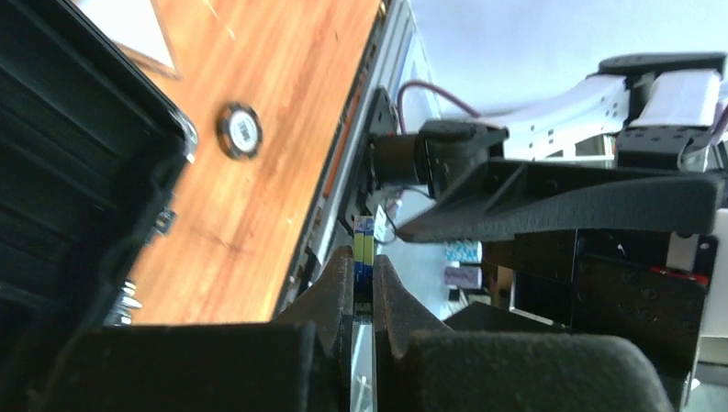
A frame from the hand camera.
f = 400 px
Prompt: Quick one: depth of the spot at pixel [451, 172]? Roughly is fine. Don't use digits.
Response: Forty centimetres

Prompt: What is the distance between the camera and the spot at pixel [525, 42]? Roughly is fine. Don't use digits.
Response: Sixty-four centimetres

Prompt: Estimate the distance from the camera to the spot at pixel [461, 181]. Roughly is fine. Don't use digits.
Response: Twenty centimetres

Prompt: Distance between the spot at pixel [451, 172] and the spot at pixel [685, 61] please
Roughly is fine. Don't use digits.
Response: Twenty-nine centimetres

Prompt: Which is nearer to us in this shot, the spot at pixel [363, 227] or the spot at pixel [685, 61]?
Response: The spot at pixel [363, 227]

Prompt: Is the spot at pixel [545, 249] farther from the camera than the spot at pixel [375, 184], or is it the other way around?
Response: The spot at pixel [375, 184]

